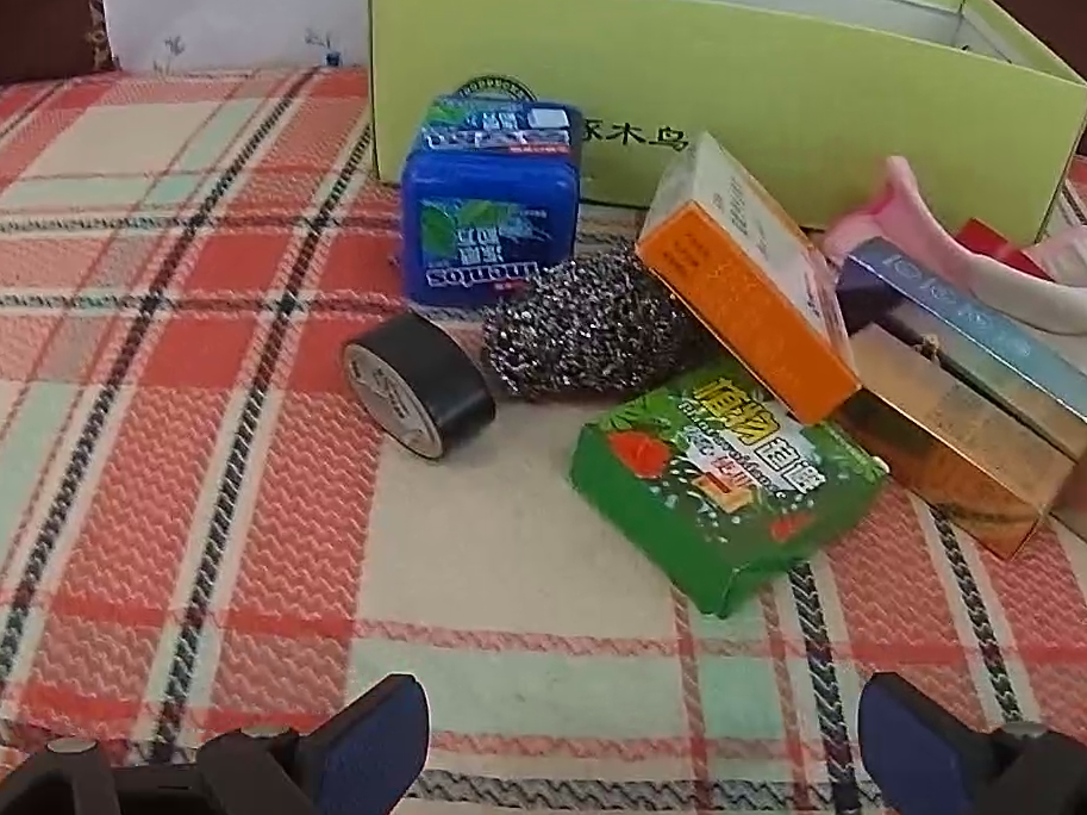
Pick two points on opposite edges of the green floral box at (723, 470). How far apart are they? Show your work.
Physical size ≈ 6.1 cm
Opposite edges: (645, 395), (810, 554)
Size in pixels = sqrt((810 - 645)^2 + (554 - 395)^2) = 229 px
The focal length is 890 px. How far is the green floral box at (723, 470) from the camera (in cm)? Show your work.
Distance = focal length * physical size / size in pixels = 890 * 6.1 / 229 = 23.7 cm
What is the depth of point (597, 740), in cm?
18.9
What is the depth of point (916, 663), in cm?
21.5
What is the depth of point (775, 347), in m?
0.220
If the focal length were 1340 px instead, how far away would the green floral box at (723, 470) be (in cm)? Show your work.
Distance = focal length * physical size / size in pixels = 1340 * 6.1 / 229 = 35.7 cm
